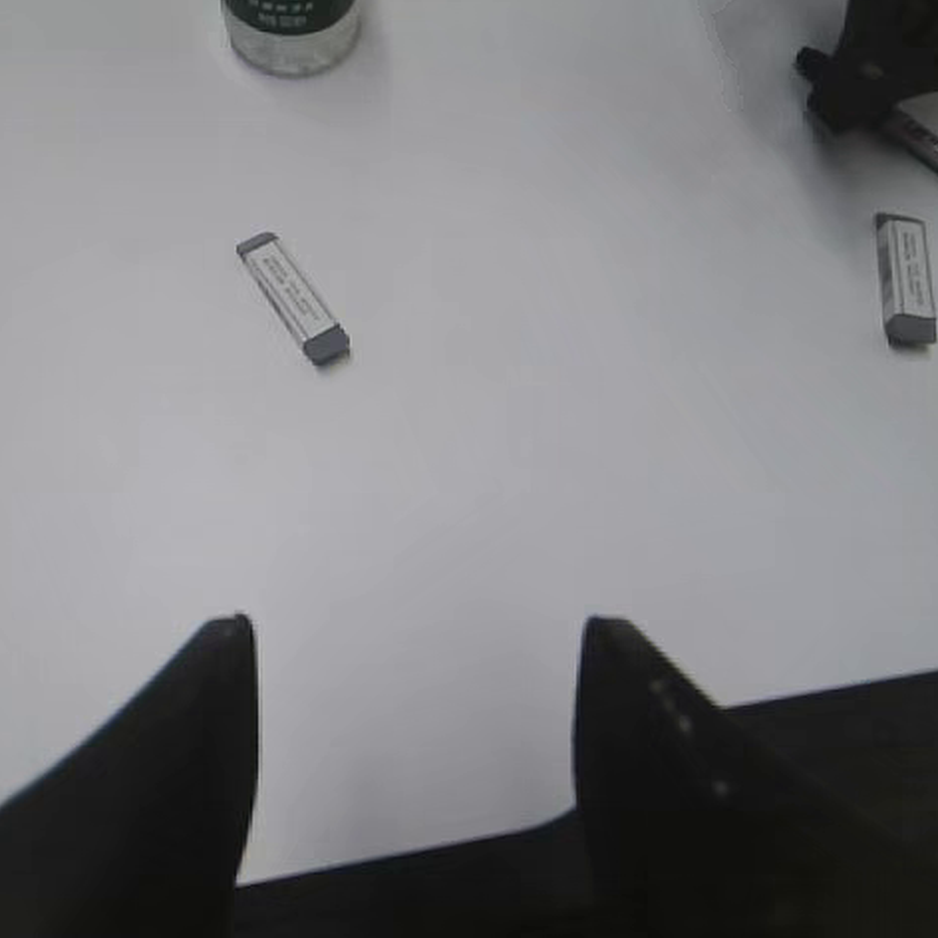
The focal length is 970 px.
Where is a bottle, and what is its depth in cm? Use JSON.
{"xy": [289, 28], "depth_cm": 40.1}
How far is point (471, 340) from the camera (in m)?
0.374
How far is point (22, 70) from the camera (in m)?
0.422
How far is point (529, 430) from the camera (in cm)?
35.8
